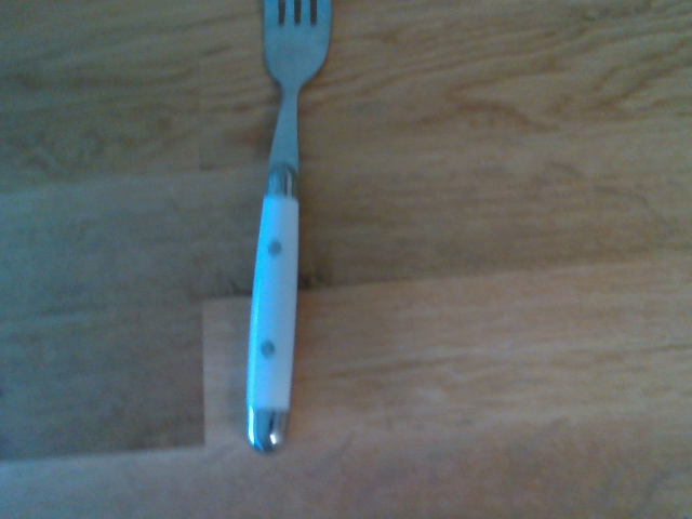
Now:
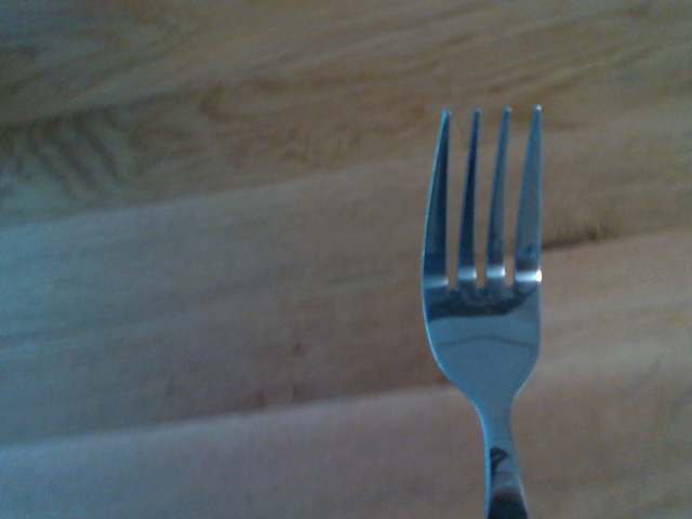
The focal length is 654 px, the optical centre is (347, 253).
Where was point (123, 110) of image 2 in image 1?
out of view
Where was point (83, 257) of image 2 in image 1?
out of view
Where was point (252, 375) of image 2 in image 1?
out of view
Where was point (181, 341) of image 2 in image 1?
out of view
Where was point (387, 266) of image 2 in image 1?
[100, 294]
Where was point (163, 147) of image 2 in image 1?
out of view
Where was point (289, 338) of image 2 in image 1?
out of view
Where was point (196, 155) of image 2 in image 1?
out of view
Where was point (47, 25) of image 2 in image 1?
out of view
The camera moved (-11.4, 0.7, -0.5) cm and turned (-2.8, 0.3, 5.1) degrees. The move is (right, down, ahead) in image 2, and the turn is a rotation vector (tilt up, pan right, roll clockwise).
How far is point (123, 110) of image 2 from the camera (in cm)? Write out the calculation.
In image 1: out of view, so can't triangulate
Depth by eye ≈ 29.2 cm
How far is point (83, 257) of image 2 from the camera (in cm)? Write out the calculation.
In image 1: out of view, so can't triangulate
Depth by eye ≈ 28.3 cm
